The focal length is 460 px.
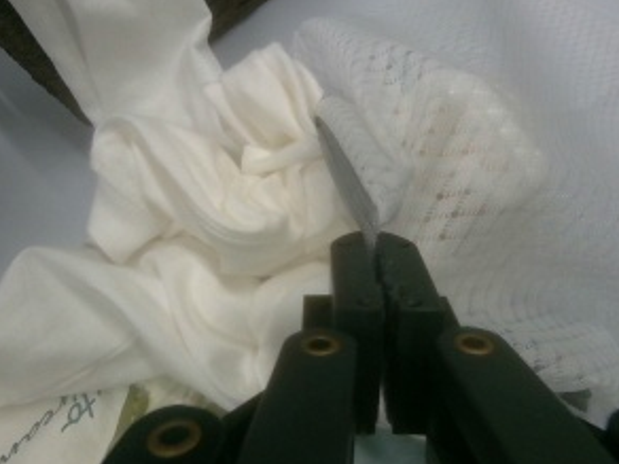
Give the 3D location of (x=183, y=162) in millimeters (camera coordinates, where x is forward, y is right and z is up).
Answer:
(167, -45, 25)

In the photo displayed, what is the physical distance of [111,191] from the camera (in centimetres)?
17.8

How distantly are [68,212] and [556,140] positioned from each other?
0.930ft

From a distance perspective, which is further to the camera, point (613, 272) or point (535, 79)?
point (535, 79)

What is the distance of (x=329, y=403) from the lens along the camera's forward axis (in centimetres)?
5.7

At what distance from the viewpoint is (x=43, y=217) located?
0.279 m

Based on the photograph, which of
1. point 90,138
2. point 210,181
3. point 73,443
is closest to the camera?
point 210,181

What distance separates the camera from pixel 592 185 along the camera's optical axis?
23.2 centimetres

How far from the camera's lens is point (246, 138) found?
6.83 inches

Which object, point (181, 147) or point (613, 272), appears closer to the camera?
point (181, 147)

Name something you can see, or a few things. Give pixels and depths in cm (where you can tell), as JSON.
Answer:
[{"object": "garment", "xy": [183, 246], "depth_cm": 17.6}, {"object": "mesh bag", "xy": [471, 151]}]

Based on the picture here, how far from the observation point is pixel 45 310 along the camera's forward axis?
17.9 centimetres

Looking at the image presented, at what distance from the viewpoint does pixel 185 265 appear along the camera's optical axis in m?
0.173

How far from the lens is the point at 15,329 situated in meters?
0.179

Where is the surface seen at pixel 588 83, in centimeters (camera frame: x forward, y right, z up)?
(26.1, 16.2, 8.6)

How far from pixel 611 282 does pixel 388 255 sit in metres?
0.170

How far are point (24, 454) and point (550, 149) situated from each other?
290 mm

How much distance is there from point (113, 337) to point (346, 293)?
5.09 inches
